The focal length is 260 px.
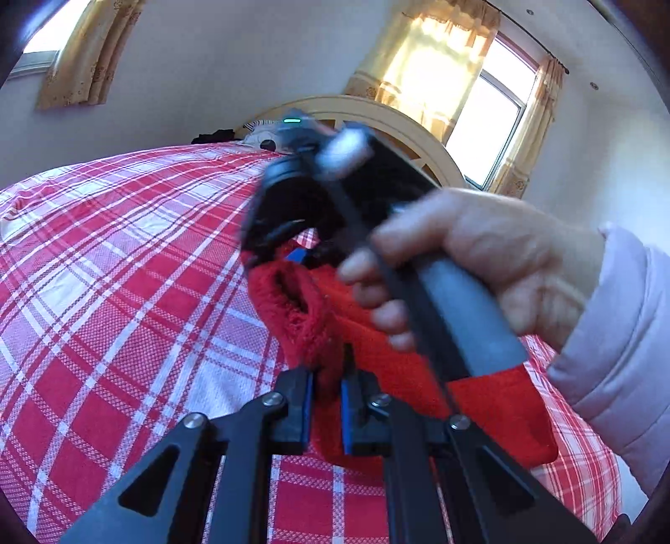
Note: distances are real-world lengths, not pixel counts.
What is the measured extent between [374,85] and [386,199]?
1.79 m

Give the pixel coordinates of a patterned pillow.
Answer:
[260,134]

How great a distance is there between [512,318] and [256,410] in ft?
0.34

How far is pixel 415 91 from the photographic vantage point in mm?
1317

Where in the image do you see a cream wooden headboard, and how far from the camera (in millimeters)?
(402, 126), 1423 millimeters

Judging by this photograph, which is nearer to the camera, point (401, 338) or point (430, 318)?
point (430, 318)

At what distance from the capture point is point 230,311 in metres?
0.21

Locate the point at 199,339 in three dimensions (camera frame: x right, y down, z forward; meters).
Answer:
(-0.097, 0.041, 0.174)

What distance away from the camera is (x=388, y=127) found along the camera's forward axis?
144.2 centimetres

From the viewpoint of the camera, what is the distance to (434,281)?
0.343 feet

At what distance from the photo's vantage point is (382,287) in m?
0.13

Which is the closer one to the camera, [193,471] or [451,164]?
[193,471]

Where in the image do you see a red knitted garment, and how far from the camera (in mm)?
(494, 402), 217 mm

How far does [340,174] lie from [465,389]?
23.2 centimetres

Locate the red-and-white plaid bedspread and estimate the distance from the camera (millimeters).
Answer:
(126,293), 168 millimeters

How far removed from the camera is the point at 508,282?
0.284ft

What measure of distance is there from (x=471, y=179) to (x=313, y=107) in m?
1.30

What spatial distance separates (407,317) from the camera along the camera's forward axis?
0.11 meters

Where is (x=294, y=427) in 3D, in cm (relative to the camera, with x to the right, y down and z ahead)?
(-1.0, 4.4, 7.0)

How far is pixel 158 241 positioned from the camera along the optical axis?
9.56 inches

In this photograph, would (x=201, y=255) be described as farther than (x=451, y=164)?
No
